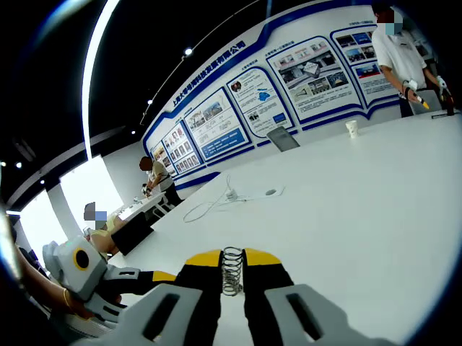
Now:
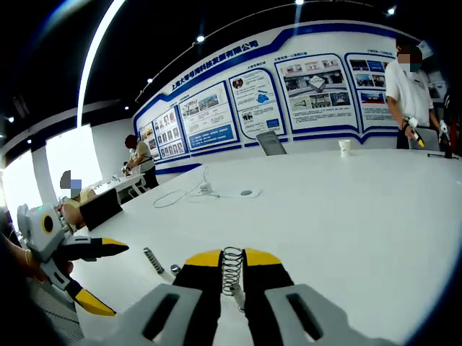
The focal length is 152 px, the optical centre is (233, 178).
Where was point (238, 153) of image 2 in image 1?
[253, 155]
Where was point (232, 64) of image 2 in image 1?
[225, 69]
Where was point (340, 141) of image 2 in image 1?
[347, 123]
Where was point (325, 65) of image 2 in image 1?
[315, 50]
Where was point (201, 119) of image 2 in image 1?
[209, 128]
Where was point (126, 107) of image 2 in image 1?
[133, 132]
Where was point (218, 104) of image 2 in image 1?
[222, 110]
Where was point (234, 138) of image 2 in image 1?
[246, 140]
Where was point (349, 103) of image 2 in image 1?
[346, 82]
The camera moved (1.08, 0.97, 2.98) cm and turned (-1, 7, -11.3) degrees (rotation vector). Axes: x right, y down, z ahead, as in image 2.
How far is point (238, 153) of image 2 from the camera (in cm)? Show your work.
Match in image 1: (253, 155)
Lens distortion: small
Corrected for the turn = (253, 155) rotated by (1, -7, 11.3) degrees = (239, 155)
Shift in y = 155 − 153 = 2 px, too small to triangulate
Depth by eye ≈ 250.1 cm
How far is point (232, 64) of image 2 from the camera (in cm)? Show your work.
Match in image 1: (225, 69)
Lens distortion: too large to triangulate
Depth by eye ≈ 190.6 cm
